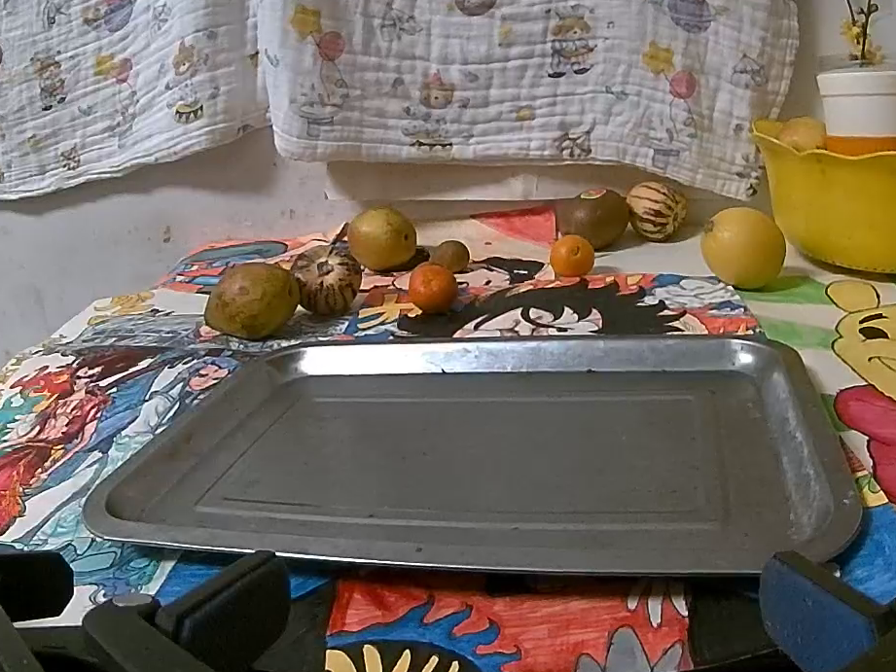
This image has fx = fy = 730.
In image coordinates, must the yellow fruit seen at (x=383, y=240) move up or down to reach the white jar?
[A] up
[B] down
[A]
Does the yellow fruit seen at (x=383, y=240) span less than 8 cm in width?
[A] Yes
[B] No
[A]
What camera-frame translation would place the metal tray seen at (x=605, y=456) exactly where the white jar seen at (x=870, y=100) is (left/right, up/down, forward/back)?
[A] right by 21.4 cm, down by 23.4 cm, forward by 14.6 cm
[B] left by 21.4 cm, down by 23.4 cm, forward by 14.6 cm
[C] left by 21.4 cm, up by 23.4 cm, forward by 14.6 cm
[D] right by 21.4 cm, up by 23.4 cm, forward by 14.6 cm
[D]
If the robot picked up the yellow fruit seen at (x=383, y=240), which horizontal direction would it need to carry it to reach the yellow-green fruit seen at (x=740, y=245)?
[A] right
[B] left
[A]
Relative to where the yellow-green fruit seen at (x=740, y=245) is in the frame, is the white jar up or down?
[A] up
[B] down
[A]
